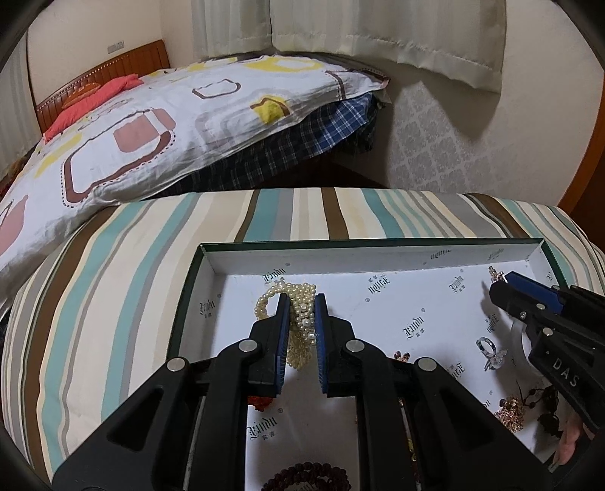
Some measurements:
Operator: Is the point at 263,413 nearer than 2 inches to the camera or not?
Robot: No
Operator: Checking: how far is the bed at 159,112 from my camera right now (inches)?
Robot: ~14.9 inches
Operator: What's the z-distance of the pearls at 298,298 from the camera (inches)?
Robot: ~5.2 inches
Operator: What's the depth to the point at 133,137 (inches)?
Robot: ~13.0 inches
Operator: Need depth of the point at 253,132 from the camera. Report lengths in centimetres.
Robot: ~42.5 centimetres
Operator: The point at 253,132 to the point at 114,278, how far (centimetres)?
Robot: ~37.2 centimetres
